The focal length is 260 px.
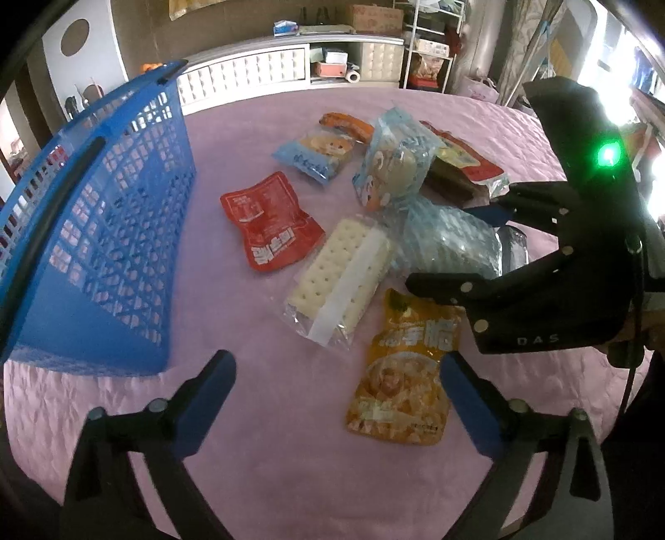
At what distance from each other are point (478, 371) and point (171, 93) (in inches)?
11.41

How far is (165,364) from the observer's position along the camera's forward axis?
13.1 cm

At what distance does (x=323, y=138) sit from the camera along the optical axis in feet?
0.720

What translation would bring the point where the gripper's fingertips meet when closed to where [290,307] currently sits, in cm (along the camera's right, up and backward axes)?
(-2.5, 1.8, -1.2)

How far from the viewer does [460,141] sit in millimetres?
220

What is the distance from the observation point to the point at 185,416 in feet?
0.202

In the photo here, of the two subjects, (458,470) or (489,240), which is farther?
(489,240)

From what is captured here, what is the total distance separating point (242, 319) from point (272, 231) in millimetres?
68

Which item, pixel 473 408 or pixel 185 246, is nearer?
pixel 473 408

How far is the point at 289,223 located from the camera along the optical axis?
0.609 ft

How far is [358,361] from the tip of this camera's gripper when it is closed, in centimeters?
2.2

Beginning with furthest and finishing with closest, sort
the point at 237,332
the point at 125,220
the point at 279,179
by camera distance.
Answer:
1. the point at 279,179
2. the point at 237,332
3. the point at 125,220

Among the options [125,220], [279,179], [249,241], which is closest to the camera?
[125,220]

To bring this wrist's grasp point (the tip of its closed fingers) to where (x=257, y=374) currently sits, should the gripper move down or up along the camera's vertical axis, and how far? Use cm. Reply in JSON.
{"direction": "down", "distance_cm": 2.2}

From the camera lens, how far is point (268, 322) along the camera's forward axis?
6.01 inches

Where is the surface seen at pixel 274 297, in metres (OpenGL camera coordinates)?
(-0.040, -0.013, -0.161)

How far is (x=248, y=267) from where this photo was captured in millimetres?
172

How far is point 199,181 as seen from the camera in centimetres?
22.1

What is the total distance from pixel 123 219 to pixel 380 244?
15.7 centimetres

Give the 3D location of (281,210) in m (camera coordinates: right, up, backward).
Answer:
(-0.043, 0.053, -0.192)

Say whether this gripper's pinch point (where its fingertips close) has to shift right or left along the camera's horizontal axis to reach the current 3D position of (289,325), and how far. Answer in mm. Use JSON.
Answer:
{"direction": "left", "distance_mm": 28}

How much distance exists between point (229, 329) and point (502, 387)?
0.184m

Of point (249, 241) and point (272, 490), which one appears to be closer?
point (272, 490)

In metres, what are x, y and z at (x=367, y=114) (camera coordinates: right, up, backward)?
(0.043, 0.221, -0.292)

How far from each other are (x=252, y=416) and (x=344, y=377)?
58 millimetres

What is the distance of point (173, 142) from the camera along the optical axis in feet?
0.501

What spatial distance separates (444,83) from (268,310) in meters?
1.860
